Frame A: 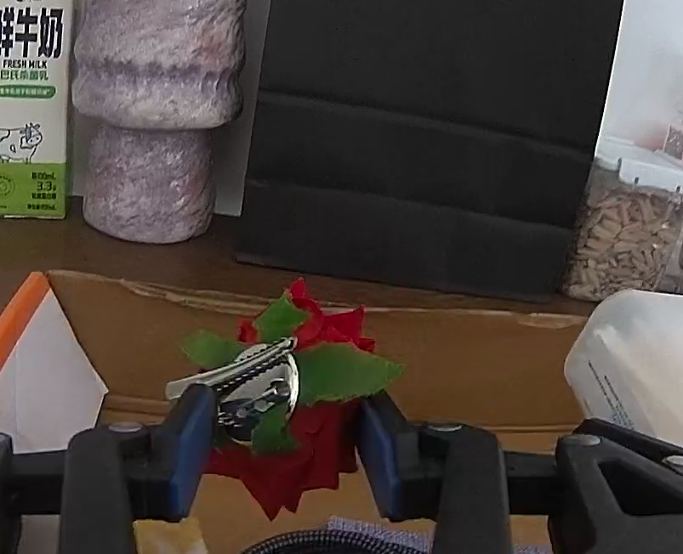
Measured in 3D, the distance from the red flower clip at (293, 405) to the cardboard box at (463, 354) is 184 millimetres.
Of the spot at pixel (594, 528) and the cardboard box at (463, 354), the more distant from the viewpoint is the cardboard box at (463, 354).
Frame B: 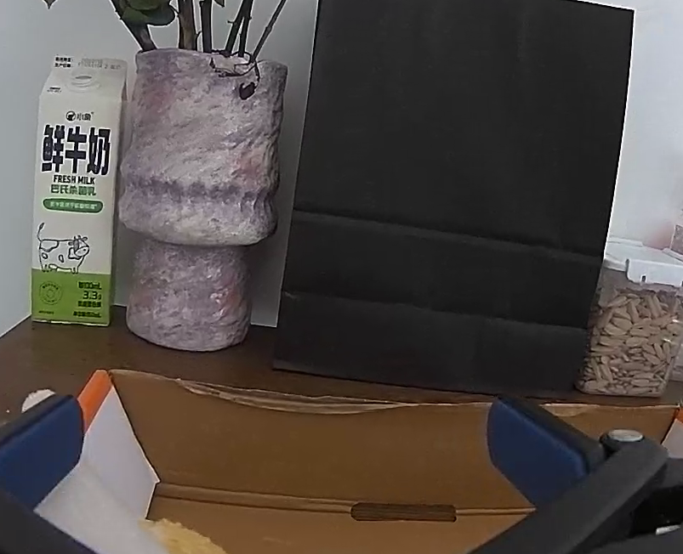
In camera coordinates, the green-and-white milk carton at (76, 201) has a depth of 500 millimetres.
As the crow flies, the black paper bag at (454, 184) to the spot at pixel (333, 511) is 267 millimetres.
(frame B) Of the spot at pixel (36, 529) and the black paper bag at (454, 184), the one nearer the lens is the spot at pixel (36, 529).
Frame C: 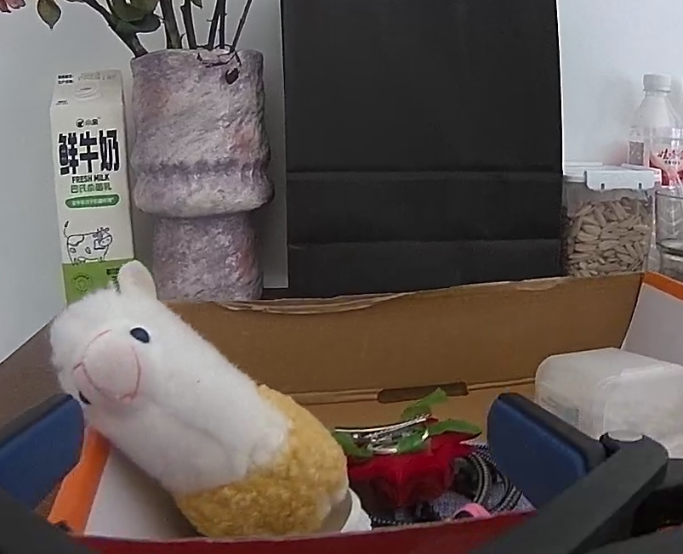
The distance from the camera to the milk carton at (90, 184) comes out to 565 millimetres.
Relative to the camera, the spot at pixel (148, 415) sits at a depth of 187 millimetres.
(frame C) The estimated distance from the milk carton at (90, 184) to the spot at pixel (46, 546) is 552 millimetres.
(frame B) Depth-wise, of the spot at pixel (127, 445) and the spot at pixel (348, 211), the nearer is the spot at pixel (127, 445).
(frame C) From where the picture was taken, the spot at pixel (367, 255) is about 571 millimetres away.
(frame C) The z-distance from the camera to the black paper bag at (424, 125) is 553 millimetres.
